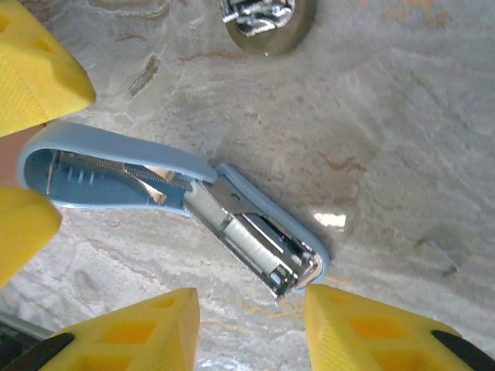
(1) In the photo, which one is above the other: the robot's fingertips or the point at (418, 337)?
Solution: The robot's fingertips
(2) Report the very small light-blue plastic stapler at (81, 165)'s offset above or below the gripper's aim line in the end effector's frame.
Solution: Up by 3.5 cm
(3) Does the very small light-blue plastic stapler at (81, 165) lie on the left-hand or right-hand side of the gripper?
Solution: Left
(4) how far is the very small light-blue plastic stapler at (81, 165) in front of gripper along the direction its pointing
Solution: About 2.4 cm
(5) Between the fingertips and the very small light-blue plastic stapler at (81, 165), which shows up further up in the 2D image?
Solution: The very small light-blue plastic stapler at (81, 165)
